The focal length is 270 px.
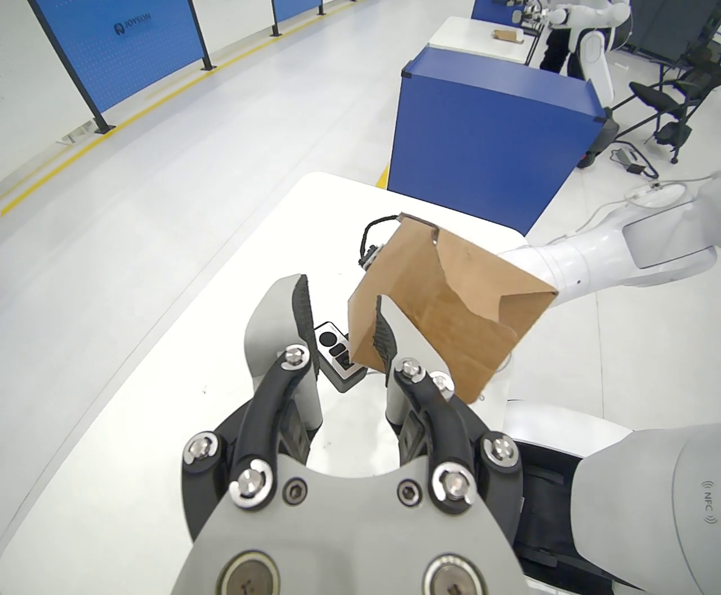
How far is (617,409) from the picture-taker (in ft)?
3.46

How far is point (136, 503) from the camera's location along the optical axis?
35.3 cm

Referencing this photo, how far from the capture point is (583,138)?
0.76 metres

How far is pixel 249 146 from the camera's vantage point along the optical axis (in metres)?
2.03

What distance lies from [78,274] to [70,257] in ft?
0.58

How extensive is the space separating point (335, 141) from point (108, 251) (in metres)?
1.71

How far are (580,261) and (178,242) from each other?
1.79m

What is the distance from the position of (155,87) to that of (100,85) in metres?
0.72

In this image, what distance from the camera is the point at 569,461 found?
0.66m

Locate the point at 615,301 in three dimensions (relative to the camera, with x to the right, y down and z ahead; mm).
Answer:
(1383, -18, 1330)

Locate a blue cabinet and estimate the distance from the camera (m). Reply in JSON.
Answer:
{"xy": [490, 147], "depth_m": 0.890}

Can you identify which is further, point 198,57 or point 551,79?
point 198,57

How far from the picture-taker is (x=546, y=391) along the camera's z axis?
109.8cm

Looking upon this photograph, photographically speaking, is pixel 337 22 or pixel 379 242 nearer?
pixel 379 242

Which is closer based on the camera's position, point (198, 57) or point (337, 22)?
point (198, 57)

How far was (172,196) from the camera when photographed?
173.0 cm

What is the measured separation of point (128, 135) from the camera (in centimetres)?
213.5

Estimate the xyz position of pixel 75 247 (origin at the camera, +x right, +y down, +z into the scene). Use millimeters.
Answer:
(-1641, -343, 1505)
